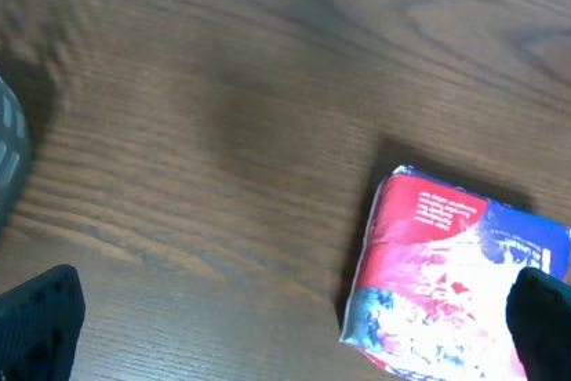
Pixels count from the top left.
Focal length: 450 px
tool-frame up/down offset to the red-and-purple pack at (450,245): 114 mm down
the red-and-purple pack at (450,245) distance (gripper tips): 213 mm
